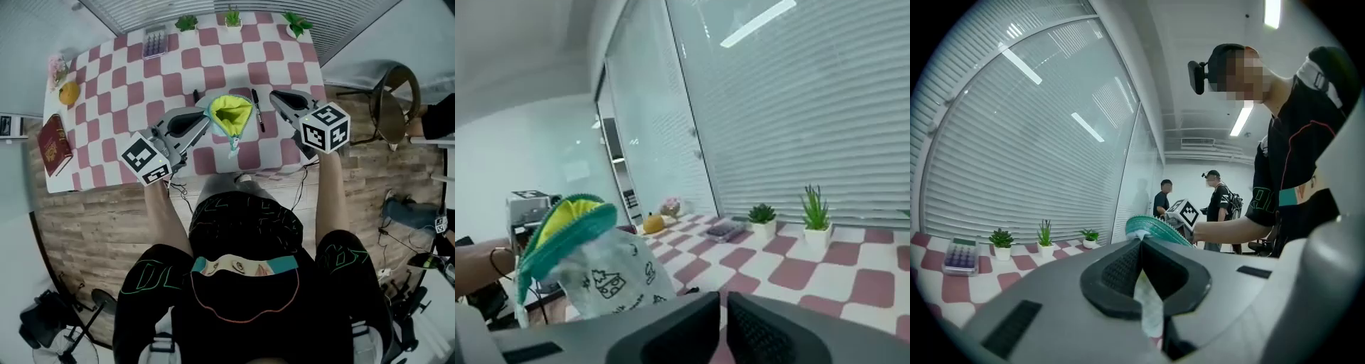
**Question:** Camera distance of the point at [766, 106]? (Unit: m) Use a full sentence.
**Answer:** The camera sees the point at [766, 106] at a depth of 0.470 m.

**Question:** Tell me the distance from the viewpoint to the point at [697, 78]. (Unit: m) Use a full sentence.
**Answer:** The range from the camera to the point at [697, 78] is 0.681 m.

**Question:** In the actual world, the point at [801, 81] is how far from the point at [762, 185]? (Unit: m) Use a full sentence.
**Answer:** A string stretched from the point at [801, 81] to the point at [762, 185] would measure 0.326 m.

